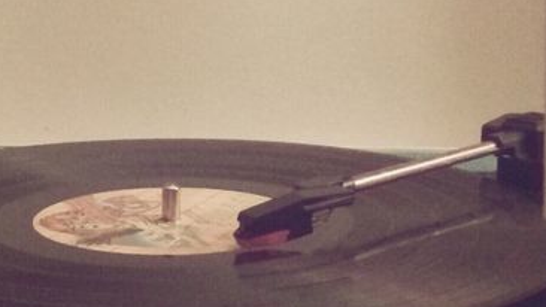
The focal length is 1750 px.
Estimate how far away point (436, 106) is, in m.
0.85
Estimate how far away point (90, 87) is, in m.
0.86
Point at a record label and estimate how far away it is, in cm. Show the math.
Location: (148, 221)
Endpoints: (33, 224), (266, 200)
Size in pixels = √((266 - 33)² + (224 - 200)²) = 234 px
Physical size ≈ 9.2 cm
Depth = focal length × physical size / size in pixels = 1750 × 9.2 / 234 = 68.8 cm
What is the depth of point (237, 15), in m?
0.86
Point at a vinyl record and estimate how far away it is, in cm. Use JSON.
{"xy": [161, 292], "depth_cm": 57.4}
